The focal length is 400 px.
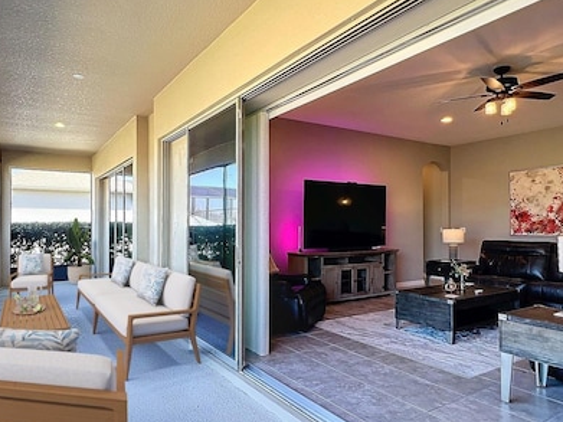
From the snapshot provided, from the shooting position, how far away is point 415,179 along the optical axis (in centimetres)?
787

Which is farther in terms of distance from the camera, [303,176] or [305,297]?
[303,176]

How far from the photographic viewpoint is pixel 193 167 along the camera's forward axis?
426 centimetres

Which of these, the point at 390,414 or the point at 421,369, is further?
the point at 421,369

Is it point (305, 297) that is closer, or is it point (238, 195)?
point (238, 195)

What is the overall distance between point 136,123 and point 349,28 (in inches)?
169

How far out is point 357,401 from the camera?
9.22 feet

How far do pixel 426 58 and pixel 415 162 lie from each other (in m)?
4.12

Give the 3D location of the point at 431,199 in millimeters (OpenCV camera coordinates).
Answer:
(3017, -220, 8525)

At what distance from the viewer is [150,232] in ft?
18.3

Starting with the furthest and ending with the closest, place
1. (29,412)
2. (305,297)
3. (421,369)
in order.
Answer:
(305,297) > (421,369) > (29,412)

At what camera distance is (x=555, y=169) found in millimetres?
6803

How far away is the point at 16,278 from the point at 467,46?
22.1 feet

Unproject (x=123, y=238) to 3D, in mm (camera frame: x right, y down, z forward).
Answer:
(-2993, 518, 7154)

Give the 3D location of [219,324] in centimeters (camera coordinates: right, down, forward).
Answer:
(-61, 110, 376)

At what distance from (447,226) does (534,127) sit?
92.5 inches

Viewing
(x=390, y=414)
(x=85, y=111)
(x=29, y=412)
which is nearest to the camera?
(x=29, y=412)

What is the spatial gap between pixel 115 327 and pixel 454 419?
2725mm

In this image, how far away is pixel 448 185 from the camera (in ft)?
27.4

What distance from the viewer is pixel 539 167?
7000mm

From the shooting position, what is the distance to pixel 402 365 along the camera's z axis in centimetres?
355

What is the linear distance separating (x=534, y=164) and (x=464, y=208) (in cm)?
143

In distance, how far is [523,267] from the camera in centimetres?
620
